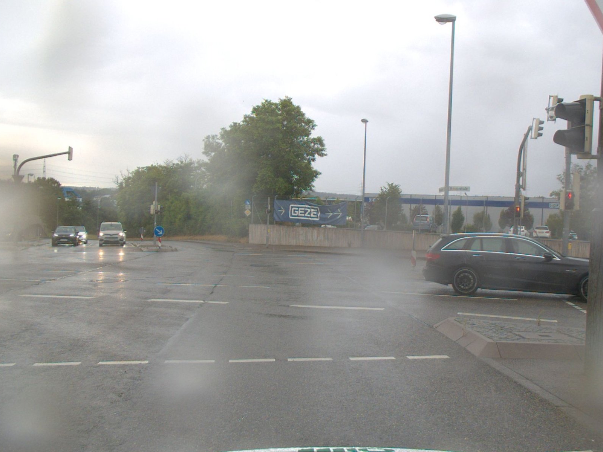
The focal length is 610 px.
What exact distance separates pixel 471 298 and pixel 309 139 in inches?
1530

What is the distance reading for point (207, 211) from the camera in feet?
231

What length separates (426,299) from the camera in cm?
1311

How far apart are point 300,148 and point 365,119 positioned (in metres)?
11.7

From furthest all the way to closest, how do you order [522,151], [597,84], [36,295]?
1. [522,151]
2. [36,295]
3. [597,84]

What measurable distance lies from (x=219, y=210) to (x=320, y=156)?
678 inches

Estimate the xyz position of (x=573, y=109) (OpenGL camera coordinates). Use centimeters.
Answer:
(283, 116, -625)

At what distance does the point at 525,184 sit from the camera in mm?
31652

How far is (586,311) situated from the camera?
1177 cm

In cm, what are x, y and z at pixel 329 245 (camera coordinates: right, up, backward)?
(194, -126, -4153)

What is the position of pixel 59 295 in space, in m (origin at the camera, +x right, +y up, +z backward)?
(-5.29, -1.44, -13.44)

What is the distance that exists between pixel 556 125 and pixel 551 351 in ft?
8.71

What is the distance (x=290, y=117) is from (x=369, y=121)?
11761mm

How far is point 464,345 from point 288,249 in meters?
30.2

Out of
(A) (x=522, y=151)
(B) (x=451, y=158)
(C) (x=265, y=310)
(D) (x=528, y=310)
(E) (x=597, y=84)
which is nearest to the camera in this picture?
(E) (x=597, y=84)

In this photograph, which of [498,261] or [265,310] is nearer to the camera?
[265,310]

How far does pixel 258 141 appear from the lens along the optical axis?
162ft

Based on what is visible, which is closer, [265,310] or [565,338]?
[565,338]

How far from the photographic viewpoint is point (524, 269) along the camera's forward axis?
46.3 feet

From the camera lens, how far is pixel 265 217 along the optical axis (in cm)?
4879

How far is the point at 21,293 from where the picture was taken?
535 inches

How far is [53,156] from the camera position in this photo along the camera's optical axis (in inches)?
1644

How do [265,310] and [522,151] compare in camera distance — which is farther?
[522,151]
